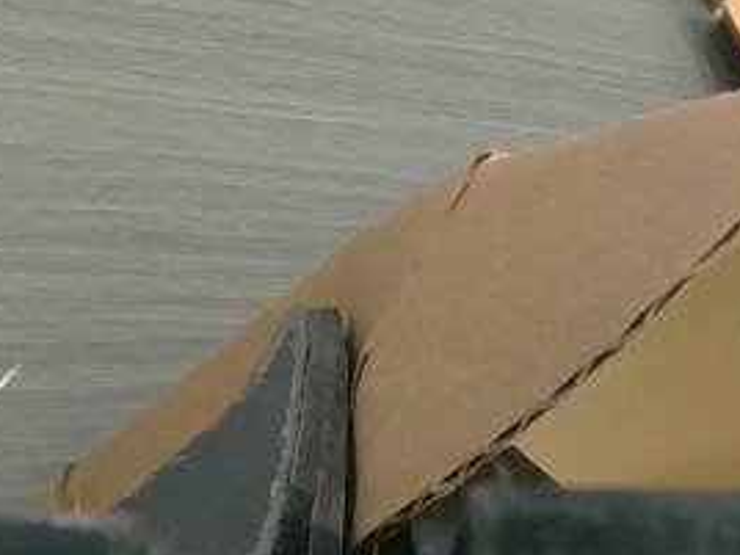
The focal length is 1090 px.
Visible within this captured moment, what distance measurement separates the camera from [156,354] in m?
0.362

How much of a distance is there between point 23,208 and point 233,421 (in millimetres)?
280

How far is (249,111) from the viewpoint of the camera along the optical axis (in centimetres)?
42.9

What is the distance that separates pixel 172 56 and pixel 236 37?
33 mm

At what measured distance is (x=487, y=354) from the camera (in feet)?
0.322

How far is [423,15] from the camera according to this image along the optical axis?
0.507 metres

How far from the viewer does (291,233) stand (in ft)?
1.351

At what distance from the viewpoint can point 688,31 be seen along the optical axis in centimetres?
61.4

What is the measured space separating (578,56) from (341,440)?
0.475 m

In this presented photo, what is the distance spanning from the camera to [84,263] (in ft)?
1.197

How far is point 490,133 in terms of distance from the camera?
493 mm

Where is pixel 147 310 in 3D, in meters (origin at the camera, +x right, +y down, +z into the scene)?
(-0.075, 0.011, 0.368)

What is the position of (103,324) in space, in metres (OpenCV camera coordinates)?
(-0.087, 0.015, 0.358)

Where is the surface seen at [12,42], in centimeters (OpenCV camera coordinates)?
(-13.0, -8.5, 39.0)

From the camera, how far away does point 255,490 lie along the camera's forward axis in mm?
89

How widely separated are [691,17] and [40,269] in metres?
0.425
